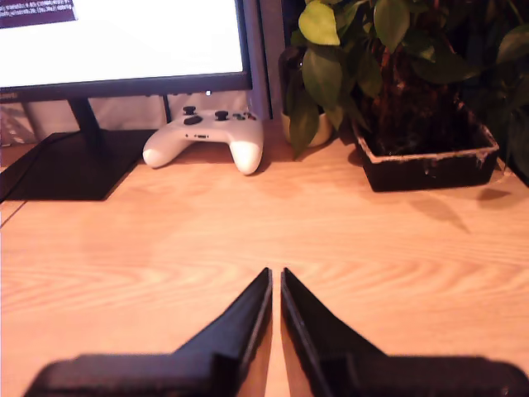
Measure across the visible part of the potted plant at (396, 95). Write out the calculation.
Real size ≈ 19.7 cm
Endpoints: (286, 95), (459, 95)
Size in the image = 459 − 286 = 173 px
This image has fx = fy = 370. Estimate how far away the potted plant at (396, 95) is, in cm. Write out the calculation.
Depth = focal length × real size ÷ size in the image = 370 × 19.7 ÷ 173 = 42.1 cm
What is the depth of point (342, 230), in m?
0.35
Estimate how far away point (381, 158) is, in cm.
36.7
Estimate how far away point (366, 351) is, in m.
0.08
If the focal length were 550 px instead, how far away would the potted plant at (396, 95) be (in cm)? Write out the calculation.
Depth = focal length × real size ÷ size in the image = 550 × 19.7 ÷ 173 = 62.6 cm
